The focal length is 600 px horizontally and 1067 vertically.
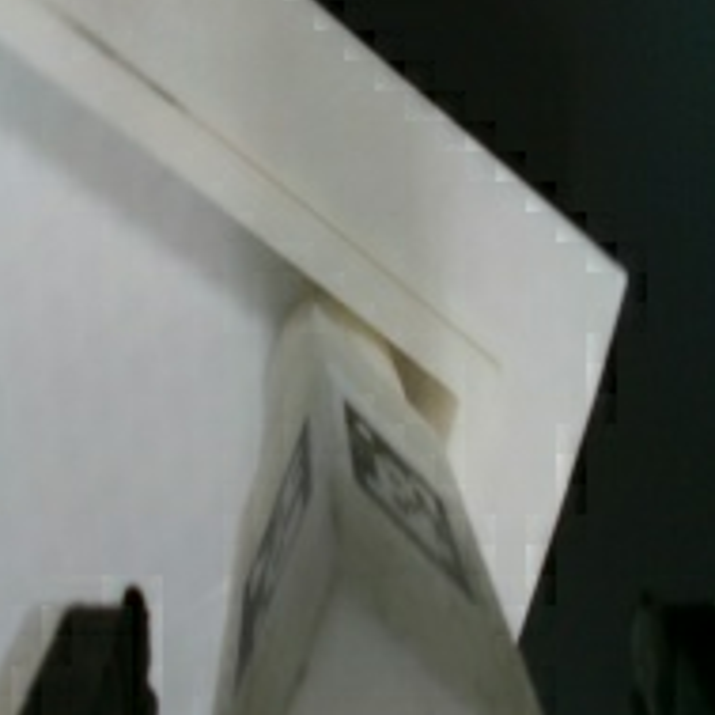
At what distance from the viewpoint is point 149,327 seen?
136mm

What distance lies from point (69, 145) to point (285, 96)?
0.05 m

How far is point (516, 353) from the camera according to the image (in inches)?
4.70

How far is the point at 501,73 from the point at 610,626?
0.09 m

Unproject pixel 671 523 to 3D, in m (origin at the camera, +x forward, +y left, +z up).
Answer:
(0.162, -0.084, -0.025)

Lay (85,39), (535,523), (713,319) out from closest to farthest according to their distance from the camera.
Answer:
(85,39) < (535,523) < (713,319)

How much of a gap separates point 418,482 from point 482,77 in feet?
0.23

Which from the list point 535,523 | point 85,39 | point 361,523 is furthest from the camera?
point 535,523

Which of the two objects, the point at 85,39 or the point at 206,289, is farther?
the point at 206,289

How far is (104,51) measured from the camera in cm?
10.3

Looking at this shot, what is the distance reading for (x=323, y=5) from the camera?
0.437 ft

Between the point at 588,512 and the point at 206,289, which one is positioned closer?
the point at 206,289

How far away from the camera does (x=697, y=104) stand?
14.6cm

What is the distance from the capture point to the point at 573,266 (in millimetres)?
118

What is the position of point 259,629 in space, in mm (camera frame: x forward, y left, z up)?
(76, 12, -19)

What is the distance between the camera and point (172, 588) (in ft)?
0.48

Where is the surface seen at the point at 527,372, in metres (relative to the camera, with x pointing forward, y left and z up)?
(0.120, -0.034, -0.002)

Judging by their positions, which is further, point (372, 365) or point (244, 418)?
point (244, 418)

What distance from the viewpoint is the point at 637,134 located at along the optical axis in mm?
145

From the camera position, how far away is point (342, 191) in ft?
0.36

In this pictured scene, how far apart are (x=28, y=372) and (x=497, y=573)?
0.11 metres

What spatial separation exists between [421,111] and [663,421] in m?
0.09

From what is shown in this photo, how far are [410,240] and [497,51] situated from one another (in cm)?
4.4
